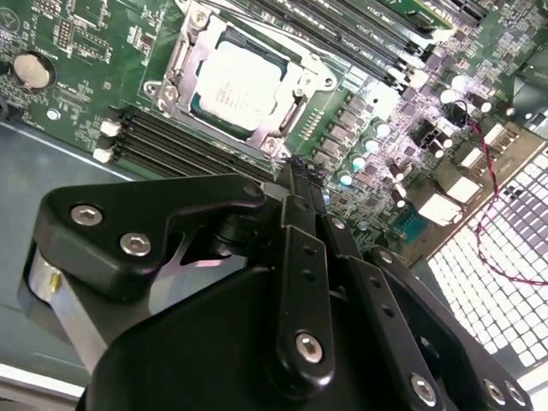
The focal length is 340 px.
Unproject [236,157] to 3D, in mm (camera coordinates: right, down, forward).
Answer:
(-24, -31, 232)

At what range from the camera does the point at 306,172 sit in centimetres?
15.5

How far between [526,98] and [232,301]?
22.1 cm

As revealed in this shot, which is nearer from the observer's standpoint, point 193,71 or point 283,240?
point 283,240

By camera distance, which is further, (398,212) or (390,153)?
(398,212)

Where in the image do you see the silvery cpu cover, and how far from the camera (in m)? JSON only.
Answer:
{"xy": [185, 65], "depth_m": 0.197}

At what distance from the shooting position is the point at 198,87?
7.98 inches

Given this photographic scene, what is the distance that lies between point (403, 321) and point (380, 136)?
6.39 inches

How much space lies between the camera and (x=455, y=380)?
8.1 centimetres

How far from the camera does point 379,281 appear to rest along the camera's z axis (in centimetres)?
9.4

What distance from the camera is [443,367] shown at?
0.284ft

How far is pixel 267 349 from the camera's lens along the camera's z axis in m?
0.064

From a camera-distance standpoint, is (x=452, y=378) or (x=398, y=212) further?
(x=398, y=212)

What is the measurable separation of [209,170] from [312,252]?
0.160 meters

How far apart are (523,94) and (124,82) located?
0.242m

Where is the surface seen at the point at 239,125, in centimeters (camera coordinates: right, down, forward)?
(-2.1, -4.9, 21.4)

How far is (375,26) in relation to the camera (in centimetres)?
18.7

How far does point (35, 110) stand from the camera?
0.220m
